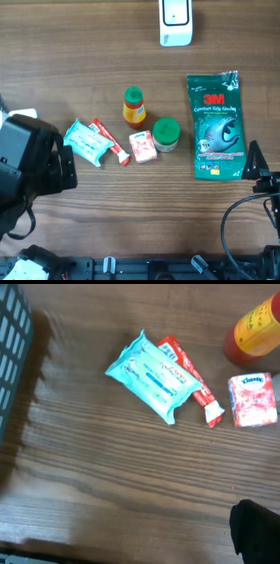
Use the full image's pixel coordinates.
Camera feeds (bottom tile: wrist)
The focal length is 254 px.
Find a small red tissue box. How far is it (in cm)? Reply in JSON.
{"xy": [253, 399], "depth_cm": 35.7}
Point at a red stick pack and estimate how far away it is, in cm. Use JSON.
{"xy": [204, 395], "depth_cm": 37.3}
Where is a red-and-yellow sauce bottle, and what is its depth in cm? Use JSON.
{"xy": [270, 322], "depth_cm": 27.6}
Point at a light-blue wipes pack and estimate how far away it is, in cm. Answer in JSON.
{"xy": [150, 376], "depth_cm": 36.1}
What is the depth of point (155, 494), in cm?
38.1
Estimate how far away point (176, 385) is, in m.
0.356
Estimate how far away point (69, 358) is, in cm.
39.6
